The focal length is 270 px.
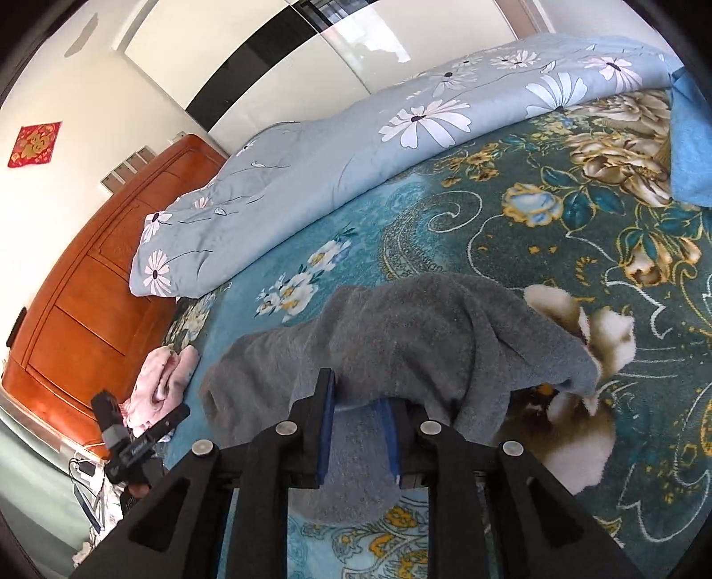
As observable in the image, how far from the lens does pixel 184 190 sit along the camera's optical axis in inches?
45.15

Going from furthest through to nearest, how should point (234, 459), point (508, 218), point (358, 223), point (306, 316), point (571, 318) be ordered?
point (358, 223) > point (306, 316) > point (508, 218) > point (571, 318) > point (234, 459)

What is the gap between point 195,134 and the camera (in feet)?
4.67

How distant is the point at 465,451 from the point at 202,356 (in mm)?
634

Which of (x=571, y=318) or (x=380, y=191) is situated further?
(x=380, y=191)

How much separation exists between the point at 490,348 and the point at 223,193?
3.638 ft

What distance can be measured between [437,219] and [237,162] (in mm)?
1106

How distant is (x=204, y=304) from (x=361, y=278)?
638 millimetres

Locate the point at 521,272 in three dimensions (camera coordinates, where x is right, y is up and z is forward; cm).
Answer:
(15.0, 3.1, 21.2)

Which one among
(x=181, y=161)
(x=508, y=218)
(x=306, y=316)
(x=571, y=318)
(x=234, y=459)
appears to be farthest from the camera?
(x=181, y=161)

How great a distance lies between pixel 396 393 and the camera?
0.333ft

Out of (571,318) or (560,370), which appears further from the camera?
(571,318)

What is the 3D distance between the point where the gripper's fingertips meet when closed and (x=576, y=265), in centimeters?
20.8

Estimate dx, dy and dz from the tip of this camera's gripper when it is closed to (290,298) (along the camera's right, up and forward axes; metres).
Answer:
(-0.108, 0.051, 0.319)

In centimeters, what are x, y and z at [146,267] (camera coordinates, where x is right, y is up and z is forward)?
(-74.8, 14.1, 77.0)

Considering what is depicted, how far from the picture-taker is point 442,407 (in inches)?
4.06

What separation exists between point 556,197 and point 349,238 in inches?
12.32

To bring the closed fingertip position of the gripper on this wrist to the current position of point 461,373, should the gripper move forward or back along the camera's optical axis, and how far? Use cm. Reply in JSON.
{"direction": "back", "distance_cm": 2.1}

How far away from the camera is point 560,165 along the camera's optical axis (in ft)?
0.78

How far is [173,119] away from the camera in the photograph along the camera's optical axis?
1274 millimetres

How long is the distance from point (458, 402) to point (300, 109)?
1843 mm

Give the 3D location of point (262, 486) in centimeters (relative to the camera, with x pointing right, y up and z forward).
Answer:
(-2.2, -4.4, 5.3)

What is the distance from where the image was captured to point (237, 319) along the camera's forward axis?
0.55 metres

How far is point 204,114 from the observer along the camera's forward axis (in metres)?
1.38

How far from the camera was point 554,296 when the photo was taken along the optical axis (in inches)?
7.04

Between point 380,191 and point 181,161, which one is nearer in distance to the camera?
point 380,191

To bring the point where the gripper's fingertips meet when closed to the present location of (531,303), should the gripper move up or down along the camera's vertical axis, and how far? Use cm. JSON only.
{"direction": "up", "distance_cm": 3.9}
